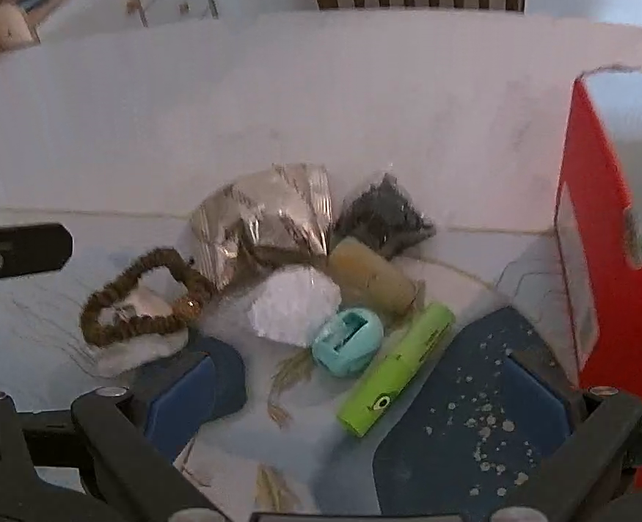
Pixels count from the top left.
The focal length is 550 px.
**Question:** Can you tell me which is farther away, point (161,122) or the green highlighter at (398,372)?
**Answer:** point (161,122)

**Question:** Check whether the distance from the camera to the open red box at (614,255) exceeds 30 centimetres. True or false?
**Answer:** false

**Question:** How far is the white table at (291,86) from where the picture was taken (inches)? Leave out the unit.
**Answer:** 18.4

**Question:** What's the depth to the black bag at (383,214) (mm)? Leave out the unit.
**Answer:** 318

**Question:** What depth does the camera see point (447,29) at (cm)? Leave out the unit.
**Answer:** 48.7

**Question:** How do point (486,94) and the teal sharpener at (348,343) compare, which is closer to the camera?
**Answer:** teal sharpener at (348,343)

